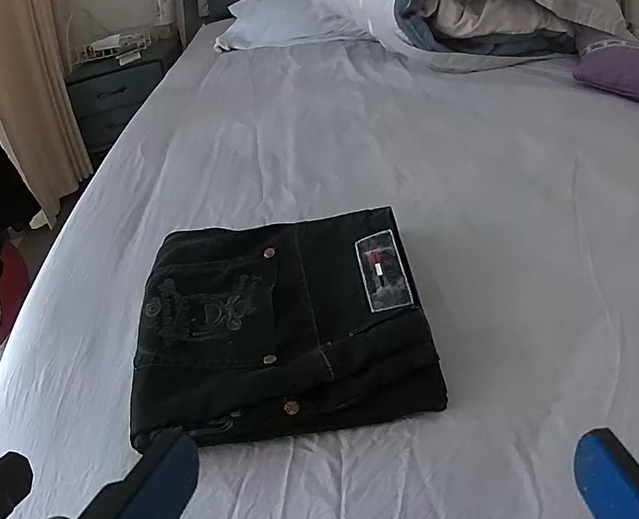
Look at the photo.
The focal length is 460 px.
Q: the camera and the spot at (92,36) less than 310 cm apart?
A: Yes.
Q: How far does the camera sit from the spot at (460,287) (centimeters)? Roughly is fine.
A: 44 cm.
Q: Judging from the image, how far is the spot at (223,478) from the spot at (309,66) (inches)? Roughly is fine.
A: 40 in.
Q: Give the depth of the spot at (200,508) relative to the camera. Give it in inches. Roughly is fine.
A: 11 in.
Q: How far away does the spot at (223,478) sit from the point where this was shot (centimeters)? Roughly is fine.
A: 30 cm.
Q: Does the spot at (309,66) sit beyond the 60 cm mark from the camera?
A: Yes.
